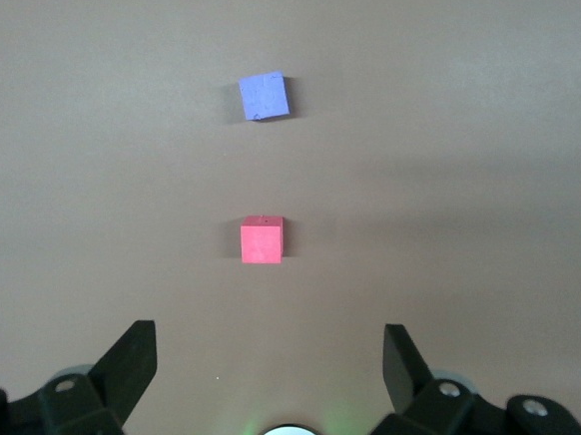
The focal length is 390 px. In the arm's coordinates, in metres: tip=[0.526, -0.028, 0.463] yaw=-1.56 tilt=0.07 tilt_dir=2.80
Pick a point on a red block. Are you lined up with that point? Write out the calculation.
Red block: pixel (262, 230)
Where the gripper would land: (295, 193)
Error right in the image ~ -0.051 m
Error up in the image ~ -0.049 m
Image right, in the arm's axes = (cos(yaw), sin(yaw)) = (cos(-1.56), sin(-1.56)) = (0.011, -1.000)
Image up, in the arm's axes = (-sin(yaw), cos(yaw)) = (1.000, 0.011)
Move = error right * image right + error up * image up = -0.051 * (0.011, -1.000) + (-0.049) * (1.000, 0.011) = (-0.050, 0.050) m
Goal = tip + move = (0.526, -0.028) + (-0.050, 0.050) = (0.476, 0.022) m
Length of the move = sqrt((-0.050)**2 + 0.050**2) = 0.071 m
Lined up (within 0.02 m)? 0.071 >= 0.02, so no
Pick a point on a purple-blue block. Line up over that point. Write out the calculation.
Purple-blue block: pixel (264, 95)
Where the gripper would land: (295, 193)
Error right in the image ~ -0.040 m
Error up in the image ~ 0.148 m
Image right, in the arm's axes = (cos(yaw), sin(yaw)) = (cos(-1.56), sin(-1.56)) = (0.011, -1.000)
Image up, in the arm's axes = (-sin(yaw), cos(yaw)) = (1.000, 0.011)
Move = error right * image right + error up * image up = -0.040 * (0.011, -1.000) + 0.148 * (1.000, 0.011) = (0.148, 0.042) m
Goal = tip + move = (0.526, -0.028) + (0.148, 0.042) = (0.674, 0.014) m
Length of the move = sqrt(0.148**2 + 0.042**2) = 0.154 m
Lined up before the move (within 0.02 m)? 0.154 >= 0.02, so no
